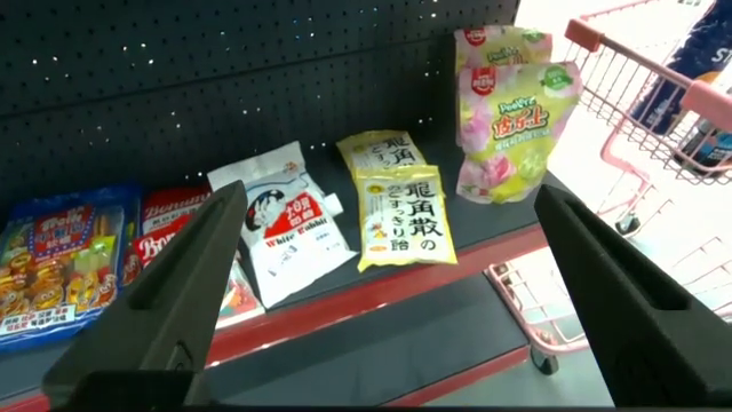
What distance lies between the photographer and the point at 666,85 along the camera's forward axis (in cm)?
52.6

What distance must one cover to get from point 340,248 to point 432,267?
0.13m

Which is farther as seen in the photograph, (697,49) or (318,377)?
(318,377)

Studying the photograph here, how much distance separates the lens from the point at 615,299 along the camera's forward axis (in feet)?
0.30

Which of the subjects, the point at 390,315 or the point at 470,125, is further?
the point at 390,315

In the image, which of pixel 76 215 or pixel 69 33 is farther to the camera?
pixel 76 215

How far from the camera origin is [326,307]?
48.7 cm

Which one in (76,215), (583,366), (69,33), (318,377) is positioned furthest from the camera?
(583,366)

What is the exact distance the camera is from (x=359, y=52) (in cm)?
58.9

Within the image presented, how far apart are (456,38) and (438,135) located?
173 millimetres

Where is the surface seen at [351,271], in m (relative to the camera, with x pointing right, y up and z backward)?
(-0.021, -0.076, -0.501)

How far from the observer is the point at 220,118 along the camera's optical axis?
0.57m

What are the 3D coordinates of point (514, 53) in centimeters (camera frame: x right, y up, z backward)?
(23.8, 26.3, -60.8)

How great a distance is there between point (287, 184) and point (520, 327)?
0.64 m

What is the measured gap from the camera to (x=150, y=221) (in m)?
0.55

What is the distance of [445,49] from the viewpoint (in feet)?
2.10

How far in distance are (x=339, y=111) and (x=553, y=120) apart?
334 millimetres

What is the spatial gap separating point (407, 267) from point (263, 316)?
196 millimetres

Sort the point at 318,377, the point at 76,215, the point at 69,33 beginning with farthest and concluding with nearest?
1. the point at 318,377
2. the point at 76,215
3. the point at 69,33

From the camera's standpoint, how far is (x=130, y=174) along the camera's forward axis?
0.58 meters

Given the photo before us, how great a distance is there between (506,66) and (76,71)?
55.4cm

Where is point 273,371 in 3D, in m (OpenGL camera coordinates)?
(-0.198, -0.331, -0.794)

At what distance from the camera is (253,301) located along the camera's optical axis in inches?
18.37
